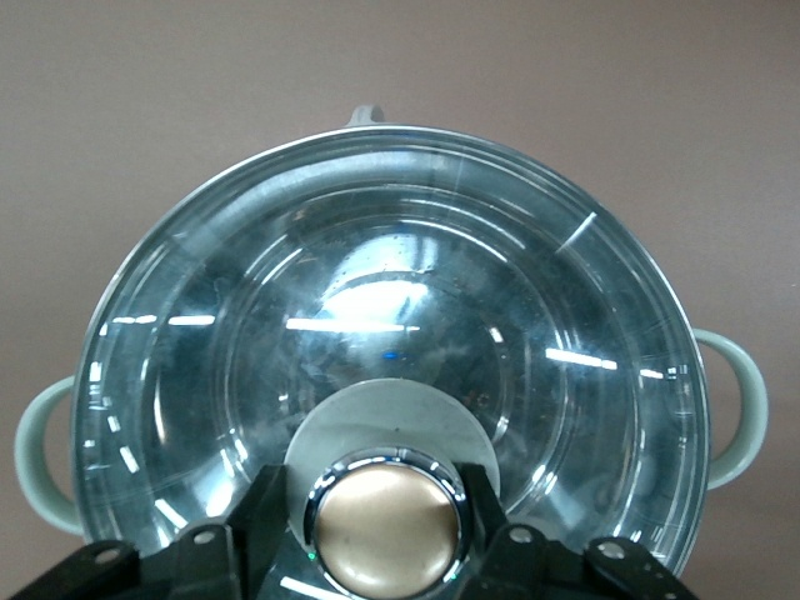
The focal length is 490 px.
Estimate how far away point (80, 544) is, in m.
0.33
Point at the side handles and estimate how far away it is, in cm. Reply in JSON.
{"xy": [754, 406], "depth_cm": 20.1}
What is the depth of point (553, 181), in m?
0.17
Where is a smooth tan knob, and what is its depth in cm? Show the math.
Position in the image: (383, 524)
Edge pixels: (335, 578), (438, 483)
Size in the image = √((438 − 335)² + (578 − 483)²) = 140 px
Actual size ≈ 3.9 cm
Depth = focal length × actual size / size in the image = 490 × 3.9 / 140 = 13.7 cm
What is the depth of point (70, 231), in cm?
31.3
